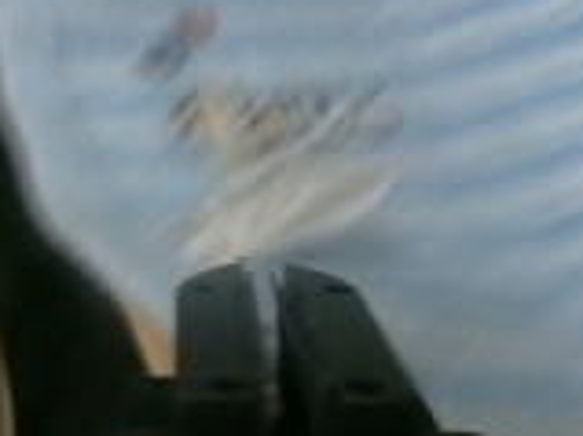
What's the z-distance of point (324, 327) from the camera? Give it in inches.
Approx. 4.0 in.
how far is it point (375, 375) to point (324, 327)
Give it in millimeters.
Approx. 15 mm.
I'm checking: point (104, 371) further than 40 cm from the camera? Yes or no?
No.
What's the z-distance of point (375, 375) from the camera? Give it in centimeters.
Approx. 8.9 cm.
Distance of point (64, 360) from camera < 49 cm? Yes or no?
Yes.
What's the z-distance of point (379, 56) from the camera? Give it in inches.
Approx. 9.2 in.
